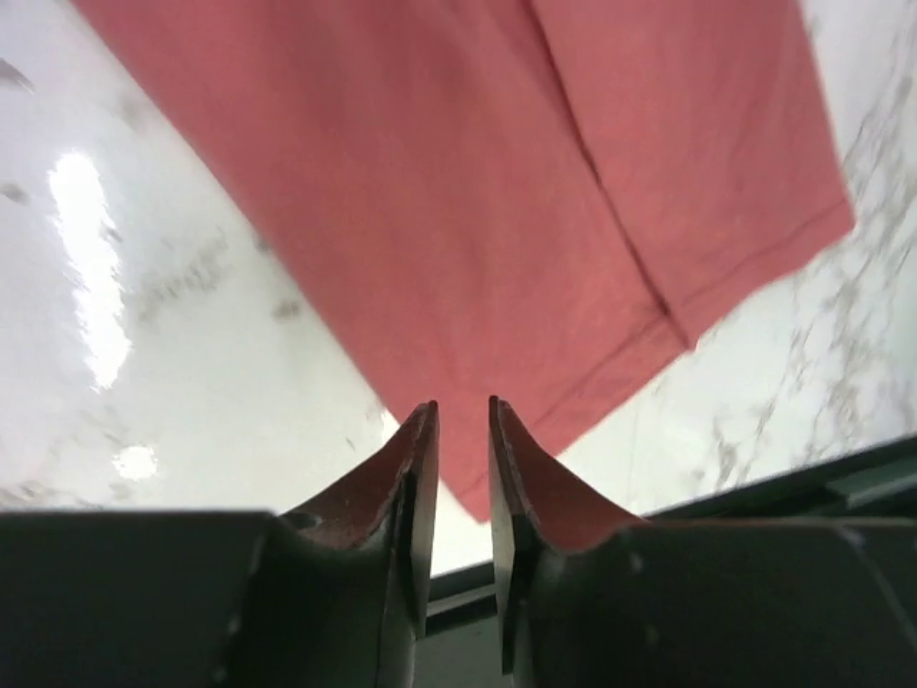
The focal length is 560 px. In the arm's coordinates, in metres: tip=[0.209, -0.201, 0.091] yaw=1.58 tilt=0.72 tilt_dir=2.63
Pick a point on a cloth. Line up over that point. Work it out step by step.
Cloth: at (517, 197)
Going straight down, the gripper lands at: (379, 342)
Offset right in the image ~ 0.060 m
Offset up in the image ~ 0.055 m
Image right, in the arm's axes = (cos(yaw), sin(yaw)) = (cos(1.58), sin(1.58)) = (-0.009, 1.000)
Image up, in the arm's axes = (-sin(yaw), cos(yaw)) = (-1.000, -0.009)
Move = offset right * image right + offset up * image up = 0.060 * (-0.009, 1.000) + 0.055 * (-1.000, -0.009) = (-0.056, 0.060) m
Target = tip + move = (0.209, -0.201) + (-0.056, 0.060) = (0.153, -0.141) m
Length of the move = sqrt((-0.056)**2 + 0.060**2) = 0.082 m
Lined up before the move (within 0.02 m)? 0.082 >= 0.02, so no
